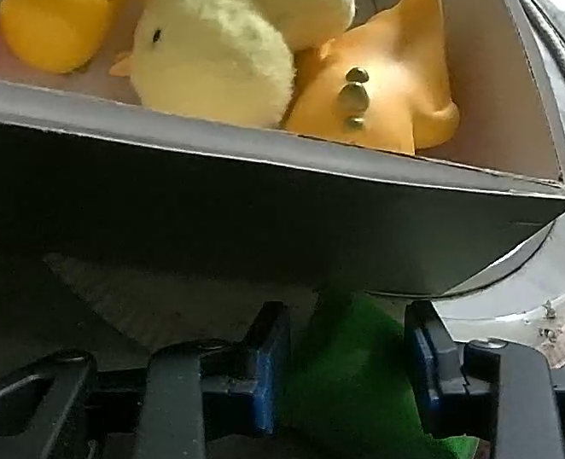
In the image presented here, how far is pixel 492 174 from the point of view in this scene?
0.154 m

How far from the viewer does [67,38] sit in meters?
0.173

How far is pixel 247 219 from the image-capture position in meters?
0.149

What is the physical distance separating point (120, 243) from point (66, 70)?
0.213ft

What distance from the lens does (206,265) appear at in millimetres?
176

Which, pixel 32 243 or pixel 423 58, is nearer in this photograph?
pixel 32 243

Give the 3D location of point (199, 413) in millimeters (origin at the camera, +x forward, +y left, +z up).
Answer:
(81, 11, -24)

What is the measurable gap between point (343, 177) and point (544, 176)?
0.074 metres

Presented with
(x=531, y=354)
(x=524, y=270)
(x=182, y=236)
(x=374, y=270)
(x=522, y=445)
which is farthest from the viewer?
(x=524, y=270)

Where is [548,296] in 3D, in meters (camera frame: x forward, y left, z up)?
(0.243, -0.108, -0.029)

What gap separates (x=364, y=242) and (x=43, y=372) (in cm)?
9.8

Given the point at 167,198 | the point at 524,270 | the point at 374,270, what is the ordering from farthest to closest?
1. the point at 524,270
2. the point at 374,270
3. the point at 167,198

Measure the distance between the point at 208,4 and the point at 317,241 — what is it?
0.071 metres

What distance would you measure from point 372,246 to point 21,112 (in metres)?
0.099

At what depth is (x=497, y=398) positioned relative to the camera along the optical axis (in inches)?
3.38

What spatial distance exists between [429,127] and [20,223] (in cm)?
12.3

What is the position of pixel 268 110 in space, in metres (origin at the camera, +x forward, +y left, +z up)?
(0.172, 0.004, 0.033)

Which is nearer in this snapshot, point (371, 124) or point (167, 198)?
point (167, 198)

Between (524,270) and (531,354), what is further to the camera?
(524,270)

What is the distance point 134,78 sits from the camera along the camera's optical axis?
0.175m

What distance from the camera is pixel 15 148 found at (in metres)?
0.114

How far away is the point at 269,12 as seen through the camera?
0.178 metres

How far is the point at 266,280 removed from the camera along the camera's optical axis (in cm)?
18.9
